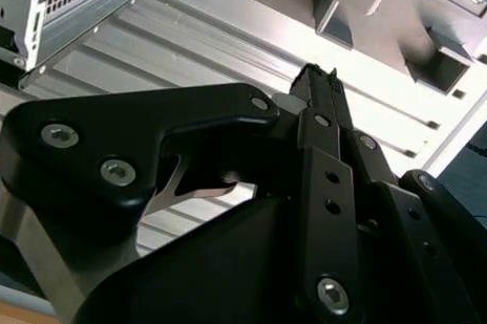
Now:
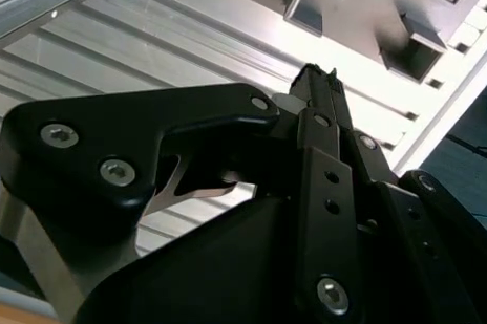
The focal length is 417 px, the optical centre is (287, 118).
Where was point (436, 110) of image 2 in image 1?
[458, 120]
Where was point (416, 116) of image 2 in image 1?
[438, 126]
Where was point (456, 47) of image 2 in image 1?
[479, 58]
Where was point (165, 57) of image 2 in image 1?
[193, 67]
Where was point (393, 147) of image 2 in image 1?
[414, 155]
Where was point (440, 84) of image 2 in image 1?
[463, 94]
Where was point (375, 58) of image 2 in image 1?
[402, 70]
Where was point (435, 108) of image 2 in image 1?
[457, 118]
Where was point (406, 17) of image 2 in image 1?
[432, 30]
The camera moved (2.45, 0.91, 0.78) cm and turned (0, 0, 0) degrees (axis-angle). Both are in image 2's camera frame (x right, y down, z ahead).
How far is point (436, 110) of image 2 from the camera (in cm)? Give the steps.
Same point in image 1: (458, 120)
Lens distortion: small
Corrected for the turn = (458, 120) rotated by (0, 0, 0) degrees = (458, 120)
Shift in x = 458 - 436 = 22 px
Pixels from centre = 458 - 287 = 171 px
Depth = (focal length * move right - pixels from centre * move ahead) / shift = (417 * 2.45 - 171 * 0.78) / 22 = (1021.65 - 133.38) / 22 = 888.27 / 22 = 40.4 cm
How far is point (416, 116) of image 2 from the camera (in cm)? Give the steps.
Same point in image 1: (438, 126)
Lens distortion: small
Corrected for the turn = (438, 126) rotated by (0, 0, 0) degrees = (438, 126)
Shift in x = 438 - 416 = 22 px
Pixels from centre = 438 - 287 = 151 px
Depth = (focal length * move right - pixels from centre * move ahead) / shift = (417 * 2.45 - 151 * 0.78) / 22 = (1021.65 - 117.78) / 22 = 903.87 / 22 = 41.1 cm
